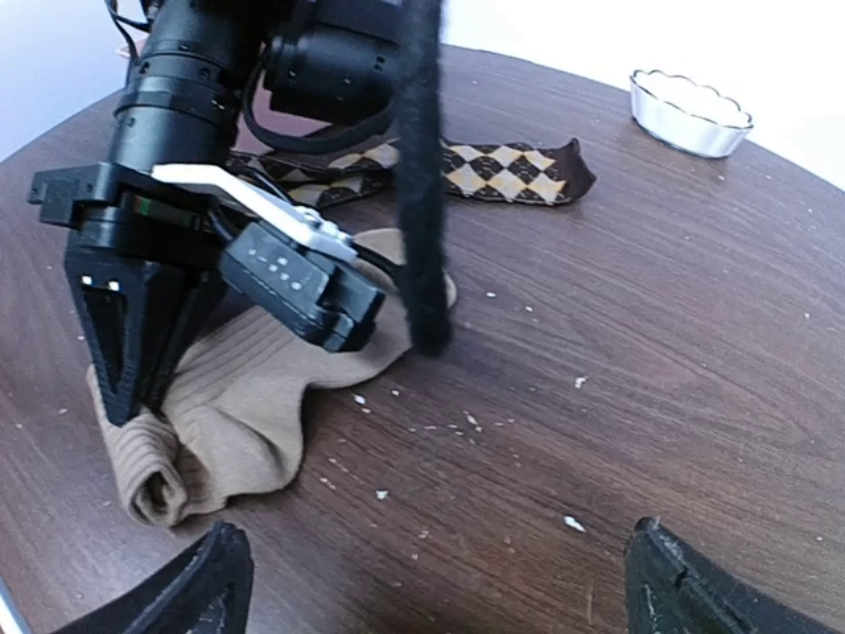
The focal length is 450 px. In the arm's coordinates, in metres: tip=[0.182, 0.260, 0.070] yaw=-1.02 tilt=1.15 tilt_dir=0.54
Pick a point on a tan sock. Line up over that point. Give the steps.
Tan sock: pixel (227, 441)
Spot straight below the gripper: (433, 588)
Offset right in the picture ~ -0.083 m
Offset up in the picture ~ 0.051 m
Picture right, in the arm's axes = (cos(yaw), sin(yaw)) = (cos(-1.02), sin(-1.02)) = (0.523, -0.852)
Picture up, in the arm's axes = (-sin(yaw), cos(yaw)) = (0.852, 0.523)
Move = offset right * picture right + offset up * picture up = -0.083 * (0.523, -0.852) + 0.051 * (0.852, 0.523) = (0.000, 0.097) m
Target = tip + move = (0.182, 0.260) + (0.000, 0.097) = (0.182, 0.357) m
Length of the move = sqrt(0.000**2 + 0.097**2) = 0.097 m
Already lined up (within 0.02 m)? 0.097 >= 0.02, so no
